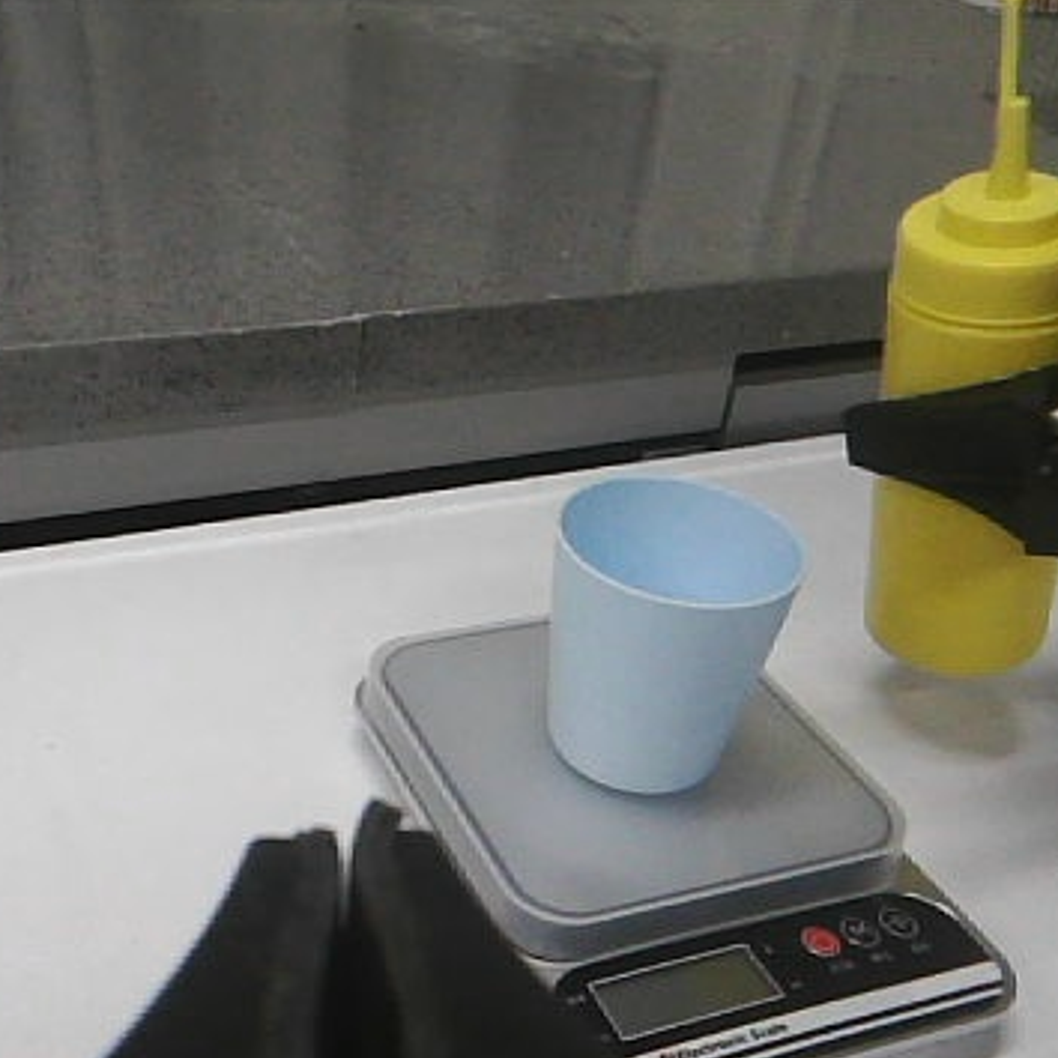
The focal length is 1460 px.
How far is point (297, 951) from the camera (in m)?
0.102
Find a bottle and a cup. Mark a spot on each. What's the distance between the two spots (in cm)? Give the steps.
Bottle: at (999, 282), depth ≈ 43.6 cm
Cup: at (679, 575), depth ≈ 48.2 cm
Offset across the image ≈ 11.9 cm
Depth offset = 48.2 - 43.6 = 4.6 cm
Straight-line distance = √(offset across the image² + depth offset²) = √(11.9² + 4.6²) = 12.8 cm
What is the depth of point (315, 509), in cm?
70.1
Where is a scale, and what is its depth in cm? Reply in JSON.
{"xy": [739, 927], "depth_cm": 45.0}
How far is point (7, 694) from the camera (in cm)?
55.3
